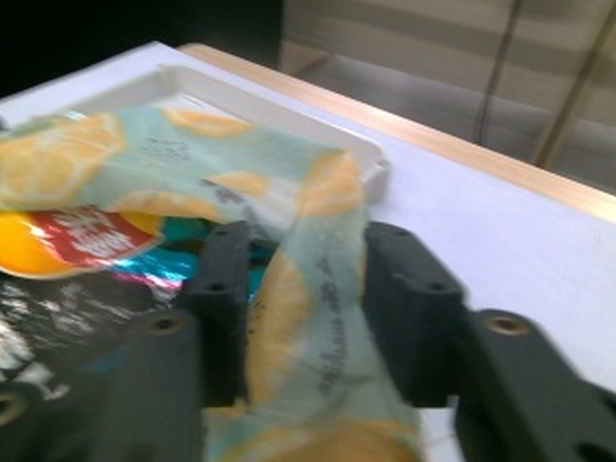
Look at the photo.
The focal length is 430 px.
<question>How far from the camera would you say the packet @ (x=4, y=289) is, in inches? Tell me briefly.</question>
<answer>Roughly 4.0 inches from the viewpoint.</answer>
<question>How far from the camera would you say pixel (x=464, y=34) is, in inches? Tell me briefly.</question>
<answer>Roughly 54.8 inches from the viewpoint.</answer>
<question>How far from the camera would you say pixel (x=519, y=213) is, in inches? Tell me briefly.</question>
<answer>Roughly 14.8 inches from the viewpoint.</answer>
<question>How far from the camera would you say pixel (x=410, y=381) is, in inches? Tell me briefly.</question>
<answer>Roughly 3.1 inches from the viewpoint.</answer>
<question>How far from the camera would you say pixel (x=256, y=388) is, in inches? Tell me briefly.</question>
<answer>Roughly 3.4 inches from the viewpoint.</answer>
